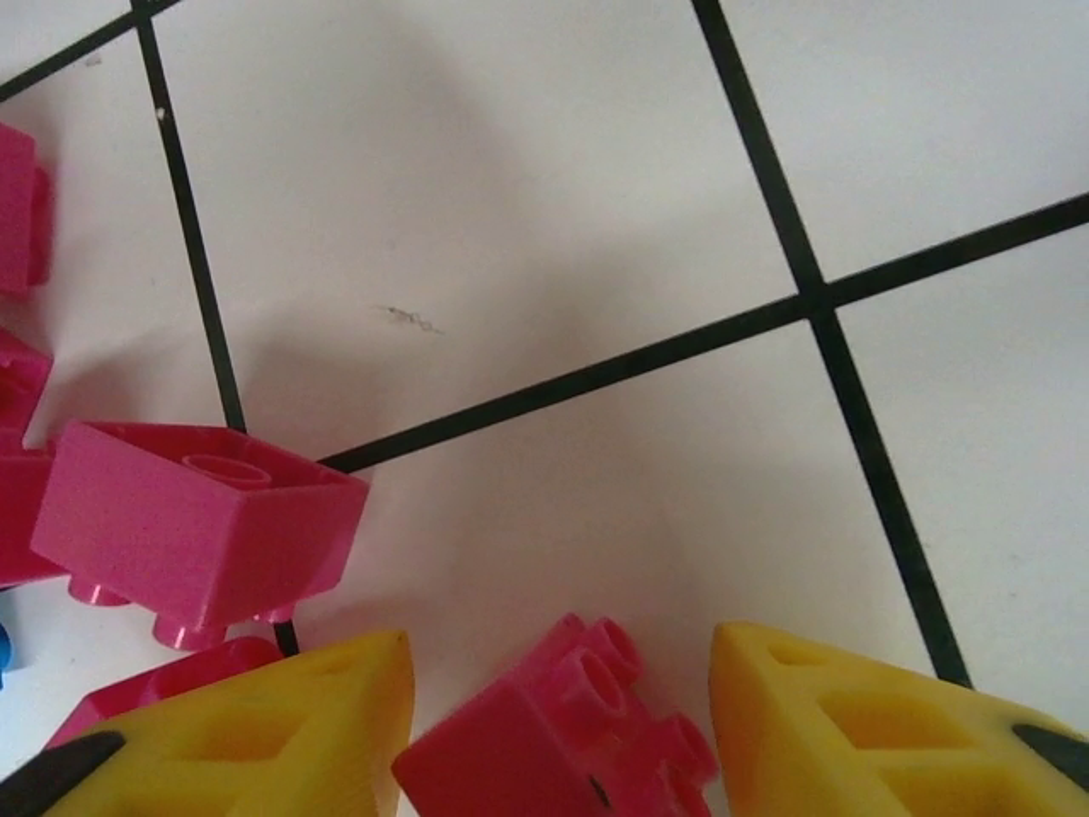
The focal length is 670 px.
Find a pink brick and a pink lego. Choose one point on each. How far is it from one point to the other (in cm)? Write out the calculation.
Pink brick: at (235, 656), depth ≈ 10.8 cm
Pink lego: at (206, 526), depth ≈ 8.7 cm
Gap across the image ≈ 2.5 cm
Depth gap = 10.8 - 8.7 = 2.1 cm
Distance = √(gap across the image² + depth gap²) = √(2.5² + 2.1²) = 3.3 cm
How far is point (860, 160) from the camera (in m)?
0.10
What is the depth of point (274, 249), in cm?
12.2
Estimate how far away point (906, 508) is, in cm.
9.3
